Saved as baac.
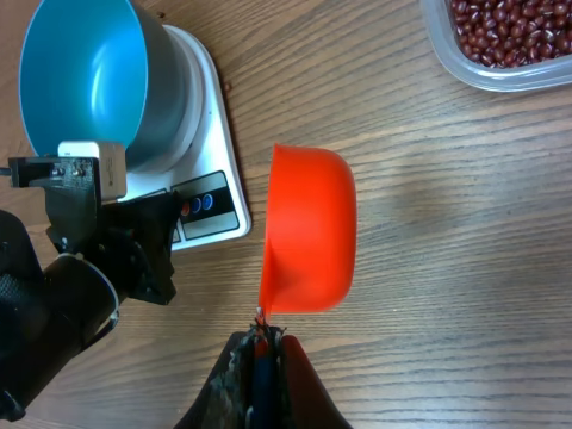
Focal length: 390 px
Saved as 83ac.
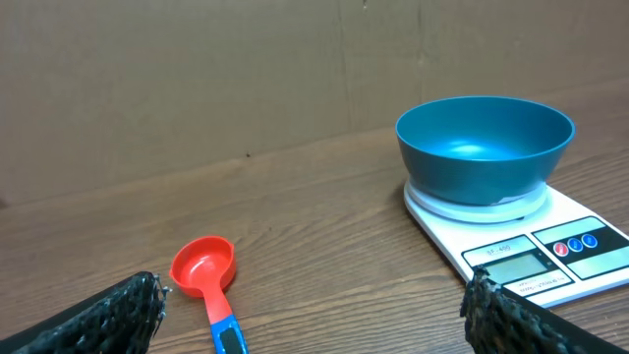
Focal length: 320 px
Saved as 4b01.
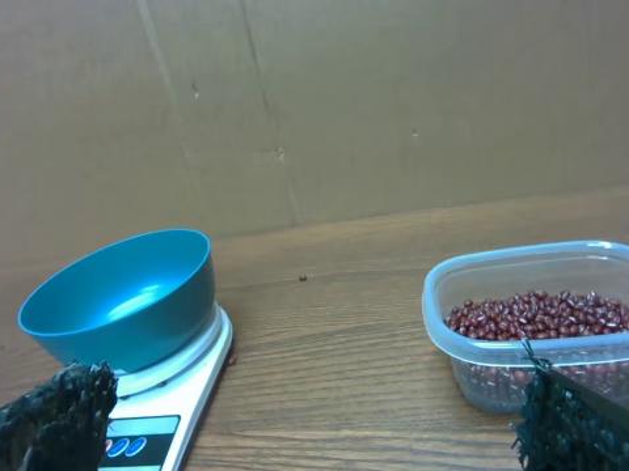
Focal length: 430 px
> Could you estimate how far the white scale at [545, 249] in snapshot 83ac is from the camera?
28.1cm.
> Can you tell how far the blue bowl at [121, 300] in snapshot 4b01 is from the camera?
45.1cm.
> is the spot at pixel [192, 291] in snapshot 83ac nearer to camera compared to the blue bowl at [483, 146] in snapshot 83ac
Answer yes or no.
Yes.
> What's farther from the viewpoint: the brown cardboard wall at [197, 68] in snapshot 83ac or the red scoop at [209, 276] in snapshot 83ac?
The brown cardboard wall.
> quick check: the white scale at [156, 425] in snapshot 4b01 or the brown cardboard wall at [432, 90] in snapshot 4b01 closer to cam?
The white scale.
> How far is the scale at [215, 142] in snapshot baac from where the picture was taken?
34.8cm.
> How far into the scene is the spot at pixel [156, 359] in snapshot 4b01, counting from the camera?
35.0cm.
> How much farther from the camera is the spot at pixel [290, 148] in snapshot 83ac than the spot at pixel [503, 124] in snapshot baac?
34.4cm.
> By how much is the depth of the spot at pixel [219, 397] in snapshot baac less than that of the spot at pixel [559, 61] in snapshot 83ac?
57.1cm.
